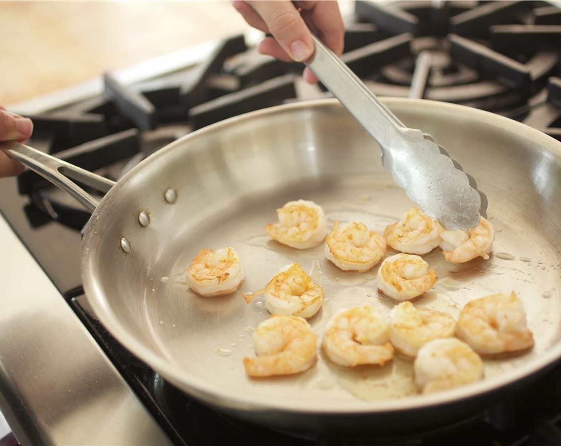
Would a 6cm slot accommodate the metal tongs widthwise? Yes
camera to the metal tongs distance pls 60.4cm
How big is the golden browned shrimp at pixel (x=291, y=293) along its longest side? 4.9cm
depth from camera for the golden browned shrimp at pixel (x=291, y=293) 57.4cm
